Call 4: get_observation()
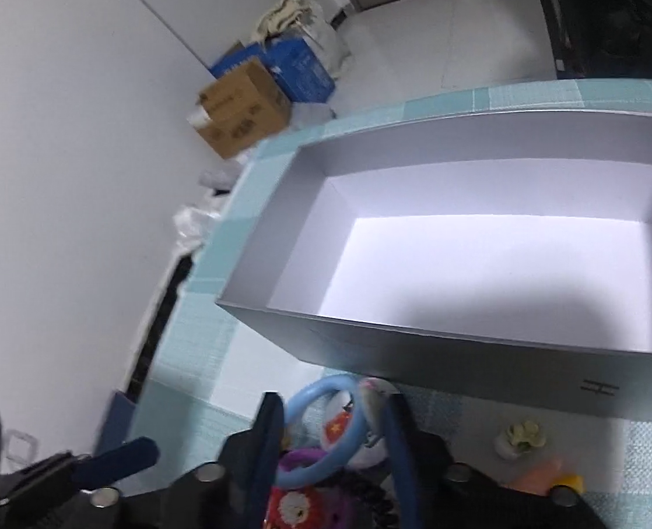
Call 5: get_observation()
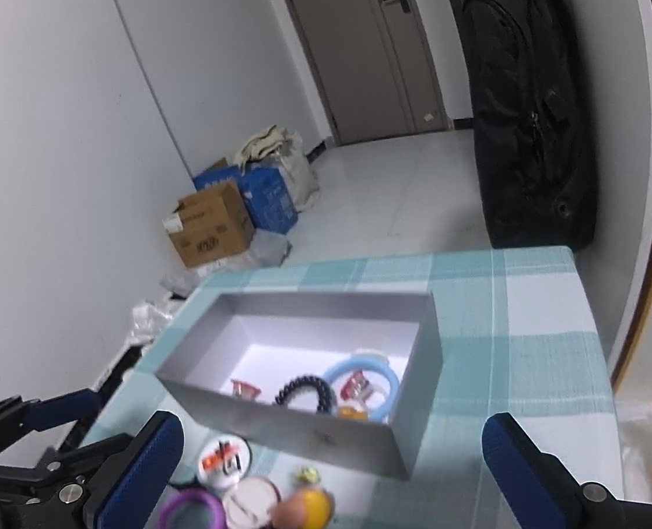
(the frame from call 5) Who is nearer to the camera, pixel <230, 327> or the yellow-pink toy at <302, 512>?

the yellow-pink toy at <302, 512>

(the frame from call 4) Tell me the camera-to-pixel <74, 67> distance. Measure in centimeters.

approximately 75.0 cm

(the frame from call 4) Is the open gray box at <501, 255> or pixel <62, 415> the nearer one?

the open gray box at <501, 255>

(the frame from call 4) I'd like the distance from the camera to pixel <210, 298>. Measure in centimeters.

approximately 25.3 cm

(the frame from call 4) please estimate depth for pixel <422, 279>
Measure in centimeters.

approximately 17.1 cm

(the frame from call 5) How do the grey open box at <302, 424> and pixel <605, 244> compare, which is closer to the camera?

the grey open box at <302, 424>

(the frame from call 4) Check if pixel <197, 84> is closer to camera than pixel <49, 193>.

no

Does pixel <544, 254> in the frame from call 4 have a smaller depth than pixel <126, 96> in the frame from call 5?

yes

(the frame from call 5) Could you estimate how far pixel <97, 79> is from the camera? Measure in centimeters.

approximately 96.9 cm

